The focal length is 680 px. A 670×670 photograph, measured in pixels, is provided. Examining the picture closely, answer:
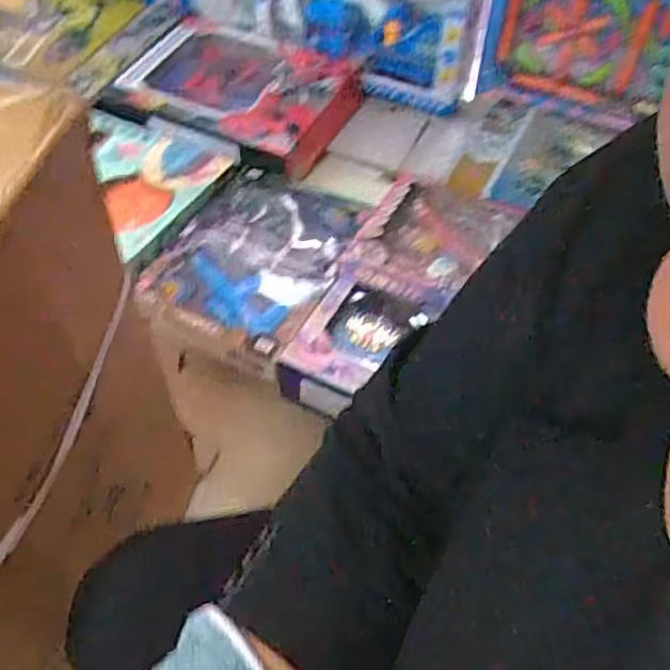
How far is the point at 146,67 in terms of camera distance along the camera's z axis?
1.49 metres

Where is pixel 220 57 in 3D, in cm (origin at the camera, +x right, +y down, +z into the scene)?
(-25.8, -62.4, 152.6)

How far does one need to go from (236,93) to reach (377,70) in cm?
30.8

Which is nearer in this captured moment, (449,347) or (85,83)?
(449,347)

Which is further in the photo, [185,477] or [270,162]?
[270,162]

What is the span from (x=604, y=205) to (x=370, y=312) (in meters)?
0.70

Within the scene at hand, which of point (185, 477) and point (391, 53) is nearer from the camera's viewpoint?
point (185, 477)

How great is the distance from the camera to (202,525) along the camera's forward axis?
0.51 m

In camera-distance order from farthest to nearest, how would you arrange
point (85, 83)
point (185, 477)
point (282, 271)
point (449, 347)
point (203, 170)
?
point (85, 83) > point (203, 170) > point (282, 271) > point (185, 477) > point (449, 347)

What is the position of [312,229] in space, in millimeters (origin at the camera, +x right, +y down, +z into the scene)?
(-42, -192, 1239)

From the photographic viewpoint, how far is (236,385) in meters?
1.06

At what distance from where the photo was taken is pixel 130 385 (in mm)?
1001

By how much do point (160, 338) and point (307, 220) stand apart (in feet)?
1.23

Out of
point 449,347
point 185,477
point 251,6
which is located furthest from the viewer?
point 251,6

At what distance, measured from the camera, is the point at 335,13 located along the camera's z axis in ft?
5.05

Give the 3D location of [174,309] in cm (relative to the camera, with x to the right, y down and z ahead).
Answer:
(-25.2, -3.9, 106.5)

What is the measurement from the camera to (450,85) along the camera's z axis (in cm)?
148.8

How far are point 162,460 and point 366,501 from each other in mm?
645

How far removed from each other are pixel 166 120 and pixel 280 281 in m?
0.47

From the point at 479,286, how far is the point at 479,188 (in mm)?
969

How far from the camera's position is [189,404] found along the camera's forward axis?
1.03 meters

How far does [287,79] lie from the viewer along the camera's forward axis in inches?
58.85

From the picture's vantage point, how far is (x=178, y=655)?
38.3 cm
